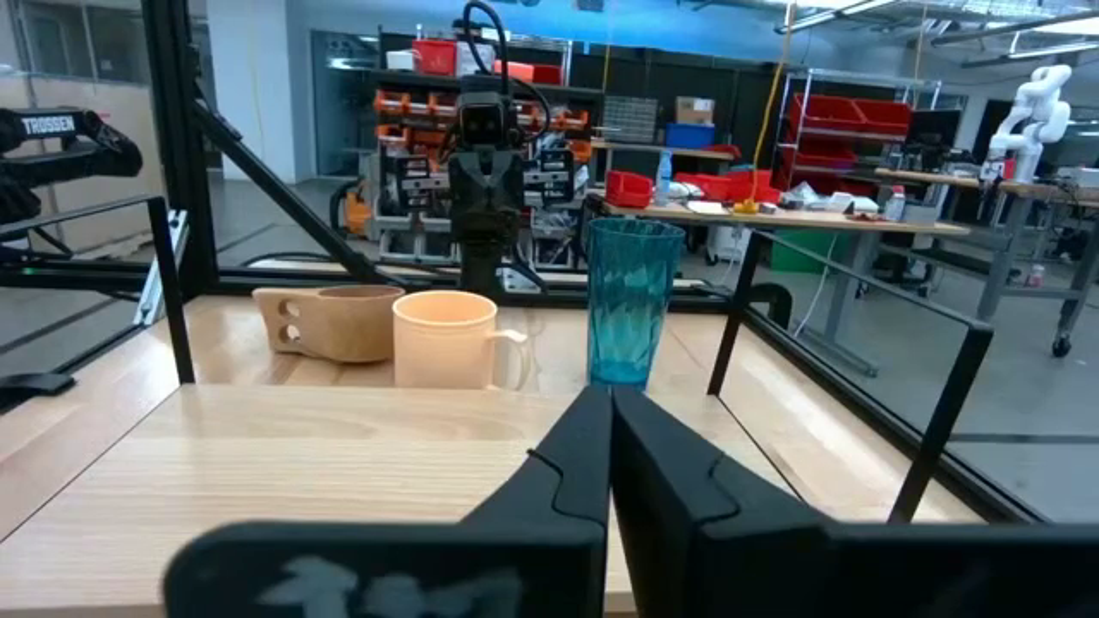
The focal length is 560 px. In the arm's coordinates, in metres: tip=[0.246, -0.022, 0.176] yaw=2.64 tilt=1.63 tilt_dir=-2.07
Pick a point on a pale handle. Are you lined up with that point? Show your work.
Pale handle: pixel (509, 335)
Where the gripper would land if lowered vertically: below the picture
Gap right in the picture ~ -0.038 m
Gap up in the picture ~ 0.323 m
Picture right, in the arm's axes = (cos(yaw), sin(yaw)) = (cos(2.64), sin(2.64)) = (-0.877, 0.481)
Picture up, in the arm's axes = (-sin(yaw), cos(yaw)) = (-0.481, -0.877)
Move = gap right * picture right + gap up * picture up = -0.038 * (-0.877, 0.481) + 0.323 * (-0.481, -0.877) = (-0.122, -0.302) m
Goal = tip + move = (0.246, -0.022) + (-0.122, -0.302) = (0.124, -0.324) m
Length of the move = sqrt((-0.122)**2 + (-0.302)**2) = 0.326 m
Lined up (within 0.02 m)? 0.326 >= 0.02, so no
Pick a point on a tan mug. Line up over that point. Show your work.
Tan mug: pixel (449, 335)
Where the gripper would land if lowered vertically: below the picture
Gap right in the picture ~ -0.084 m
Gap up in the picture ~ 0.307 m
Picture right, in the arm's axes = (cos(yaw), sin(yaw)) = (cos(2.64), sin(2.64)) = (-0.877, 0.481)
Picture up, in the arm's axes = (-sin(yaw), cos(yaw)) = (-0.481, -0.877)
Move = gap right * picture right + gap up * picture up = -0.084 * (-0.877, 0.481) + 0.307 * (-0.481, -0.877) = (-0.074, -0.310) m
Goal = tip + move = (0.246, -0.022) + (-0.074, -0.310) = (0.172, -0.332) m
Length of the move = sqrt((-0.074)**2 + (-0.310)**2) = 0.319 m
Lined up before the move (within 0.02 m)? 0.319 >= 0.02, so no
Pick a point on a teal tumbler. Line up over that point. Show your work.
Teal tumbler: pixel (636, 246)
Where the gripper would land if lowered vertically: below the picture
Gap right in the picture ~ 0.065 m
Gap up in the picture ~ 0.386 m
Picture right, in the arm's axes = (cos(yaw), sin(yaw)) = (cos(2.64), sin(2.64)) = (-0.877, 0.481)
Picture up, in the arm's axes = (-sin(yaw), cos(yaw)) = (-0.481, -0.877)
Move = gap right * picture right + gap up * picture up = 0.065 * (-0.877, 0.481) + 0.386 * (-0.481, -0.877) = (-0.243, -0.307) m
Goal = tip + move = (0.246, -0.022) + (-0.243, -0.307) = (0.003, -0.329) m
Length of the move = sqrt((-0.243)**2 + (-0.307)**2) = 0.392 m
Lined up before the move (within 0.02 m)? 0.392 >= 0.02, so no
